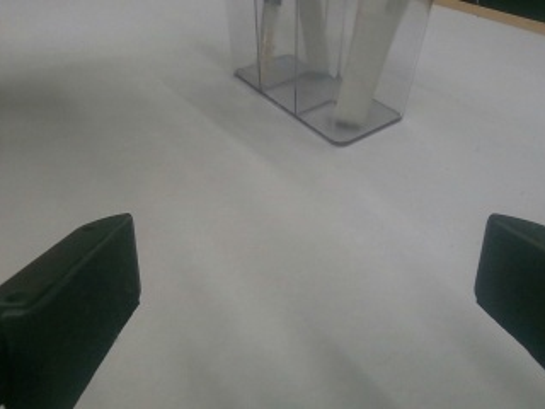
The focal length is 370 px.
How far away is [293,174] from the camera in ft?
0.66

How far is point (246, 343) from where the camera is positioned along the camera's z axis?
0.13m

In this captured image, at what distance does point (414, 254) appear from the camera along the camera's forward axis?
16.3 centimetres

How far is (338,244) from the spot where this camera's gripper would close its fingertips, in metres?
0.06

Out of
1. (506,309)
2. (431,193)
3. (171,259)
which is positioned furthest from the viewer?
(431,193)

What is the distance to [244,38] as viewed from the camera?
10.01 inches

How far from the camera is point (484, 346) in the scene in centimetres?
13.3

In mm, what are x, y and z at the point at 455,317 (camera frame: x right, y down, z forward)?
(70, 43, 141)

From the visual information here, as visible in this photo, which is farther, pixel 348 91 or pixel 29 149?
pixel 29 149

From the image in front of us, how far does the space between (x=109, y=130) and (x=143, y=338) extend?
0.15 meters

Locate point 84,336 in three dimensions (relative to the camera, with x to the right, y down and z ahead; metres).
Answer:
(-0.033, 0.023, 0.064)

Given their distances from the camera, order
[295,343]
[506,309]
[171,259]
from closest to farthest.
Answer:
1. [506,309]
2. [295,343]
3. [171,259]

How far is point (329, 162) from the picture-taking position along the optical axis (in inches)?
8.25

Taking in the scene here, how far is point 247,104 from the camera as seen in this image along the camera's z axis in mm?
257

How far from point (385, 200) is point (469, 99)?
0.425 ft

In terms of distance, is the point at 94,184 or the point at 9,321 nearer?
the point at 9,321

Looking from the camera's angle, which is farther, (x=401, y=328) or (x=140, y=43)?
(x=140, y=43)

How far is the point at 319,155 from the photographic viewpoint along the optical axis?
0.21 meters

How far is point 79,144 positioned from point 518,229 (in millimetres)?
229

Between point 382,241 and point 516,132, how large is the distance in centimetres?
13.5

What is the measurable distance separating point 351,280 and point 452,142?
12.3 centimetres

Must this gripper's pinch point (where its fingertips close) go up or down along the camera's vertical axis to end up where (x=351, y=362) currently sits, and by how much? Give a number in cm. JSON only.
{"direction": "down", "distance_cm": 4.9}

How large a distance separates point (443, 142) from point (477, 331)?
0.12 metres

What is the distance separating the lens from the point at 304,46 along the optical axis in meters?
0.20

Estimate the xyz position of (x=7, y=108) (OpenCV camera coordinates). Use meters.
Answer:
(-0.187, -0.068, 0.257)

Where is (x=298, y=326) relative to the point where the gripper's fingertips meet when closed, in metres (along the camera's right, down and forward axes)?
(0.003, 0.039, 0.027)

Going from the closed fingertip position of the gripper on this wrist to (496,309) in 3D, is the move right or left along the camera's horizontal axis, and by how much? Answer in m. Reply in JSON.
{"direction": "right", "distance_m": 0.044}
